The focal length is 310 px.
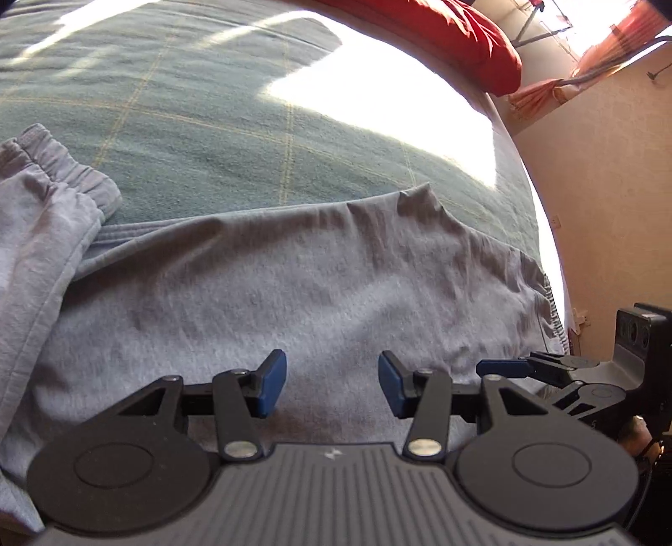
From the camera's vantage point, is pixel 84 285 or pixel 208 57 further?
pixel 208 57

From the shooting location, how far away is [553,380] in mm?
220

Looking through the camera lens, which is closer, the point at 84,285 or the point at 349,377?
the point at 84,285

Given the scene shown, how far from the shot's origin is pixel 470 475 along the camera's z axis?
0.049m

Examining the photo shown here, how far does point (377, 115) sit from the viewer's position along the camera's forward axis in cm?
37.8

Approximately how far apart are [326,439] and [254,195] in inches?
7.65

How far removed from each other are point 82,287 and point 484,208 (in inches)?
19.88

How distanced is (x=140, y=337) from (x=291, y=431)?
0.113 metres

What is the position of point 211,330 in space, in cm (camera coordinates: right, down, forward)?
(-7.7, 2.9, 18.6)

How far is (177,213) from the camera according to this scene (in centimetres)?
20.3

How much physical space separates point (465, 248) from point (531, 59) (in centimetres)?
233.6

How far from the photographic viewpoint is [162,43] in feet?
0.802

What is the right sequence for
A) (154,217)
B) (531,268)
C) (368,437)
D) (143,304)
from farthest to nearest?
(531,268) → (368,437) → (154,217) → (143,304)

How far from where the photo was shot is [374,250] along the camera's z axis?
280 mm

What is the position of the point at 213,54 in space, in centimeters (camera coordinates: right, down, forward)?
(-14.0, -26.9, 27.5)

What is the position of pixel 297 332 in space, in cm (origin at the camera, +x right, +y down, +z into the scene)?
(-2.5, 3.4, 21.7)

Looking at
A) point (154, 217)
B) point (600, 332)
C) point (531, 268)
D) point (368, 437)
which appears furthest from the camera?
point (600, 332)

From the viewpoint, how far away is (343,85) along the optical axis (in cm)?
36.8

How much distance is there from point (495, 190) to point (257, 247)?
0.484 m

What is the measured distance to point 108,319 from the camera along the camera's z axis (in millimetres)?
152

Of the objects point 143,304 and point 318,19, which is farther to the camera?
point 318,19

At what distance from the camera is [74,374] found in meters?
0.129

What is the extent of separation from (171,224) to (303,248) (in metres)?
0.102
